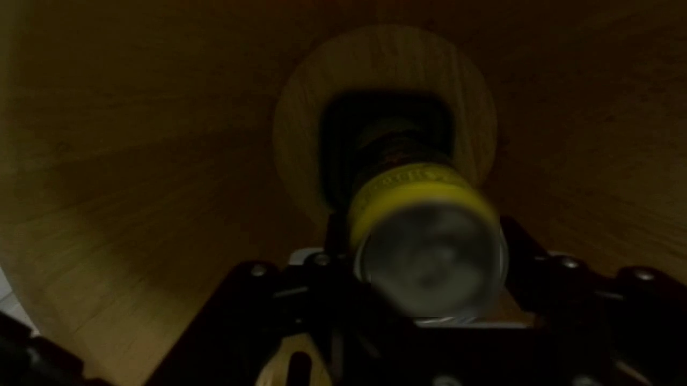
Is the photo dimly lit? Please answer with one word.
Yes
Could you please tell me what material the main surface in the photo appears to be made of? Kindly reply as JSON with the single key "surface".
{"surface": "wood"}
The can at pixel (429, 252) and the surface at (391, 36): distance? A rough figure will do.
Approximately 161 mm.
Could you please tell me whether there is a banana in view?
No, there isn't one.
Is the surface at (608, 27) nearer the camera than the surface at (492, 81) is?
Yes.
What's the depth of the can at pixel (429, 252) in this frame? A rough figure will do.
Approximately 145 mm.
